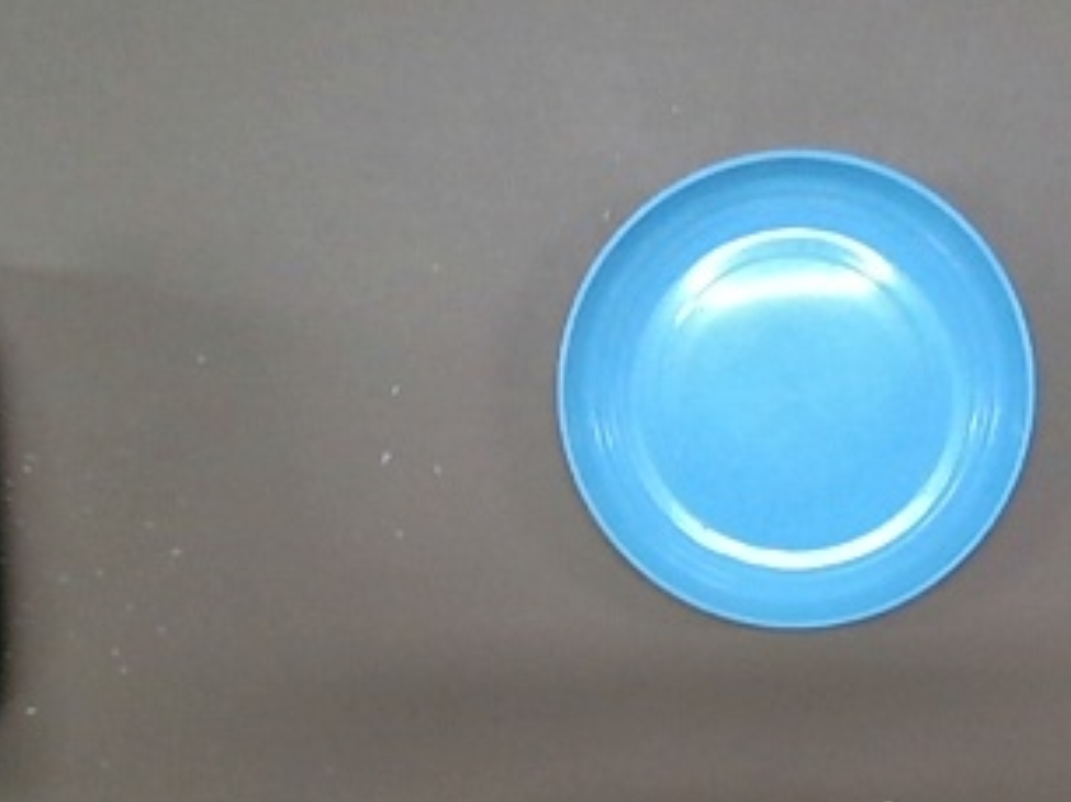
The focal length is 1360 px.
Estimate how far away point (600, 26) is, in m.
0.576
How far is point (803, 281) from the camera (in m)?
0.578
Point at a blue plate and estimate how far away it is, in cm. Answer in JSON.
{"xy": [796, 362], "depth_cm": 58.2}
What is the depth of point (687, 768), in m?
0.608
